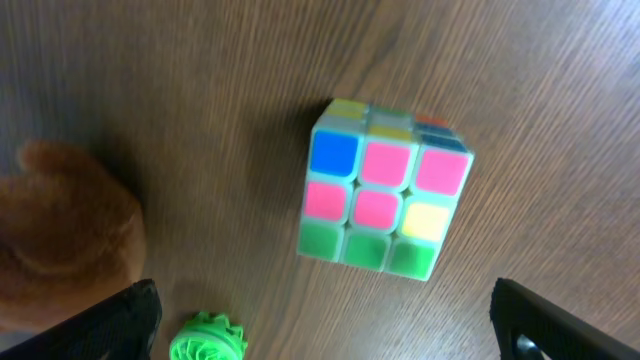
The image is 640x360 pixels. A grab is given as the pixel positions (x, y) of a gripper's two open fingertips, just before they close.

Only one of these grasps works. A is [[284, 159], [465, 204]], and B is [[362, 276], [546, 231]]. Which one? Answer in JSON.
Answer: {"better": "A", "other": "slips"}

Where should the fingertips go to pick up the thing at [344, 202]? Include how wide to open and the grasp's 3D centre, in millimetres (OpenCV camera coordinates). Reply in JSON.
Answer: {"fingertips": [[292, 208], [475, 138]], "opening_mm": 89, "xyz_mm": [27, -1, 148]}

